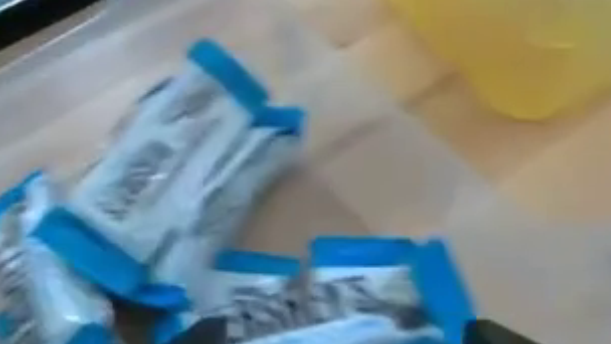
3D distance between point (583, 226) and point (461, 99) (cm):
6.8
point (455, 194) z distance from camera (cm):
23.5
point (587, 252) to point (328, 151) dist (cm):
9.8
depth to point (97, 121) (cm):
26.5
lens-to-point (587, 252) distance (cm):
21.8
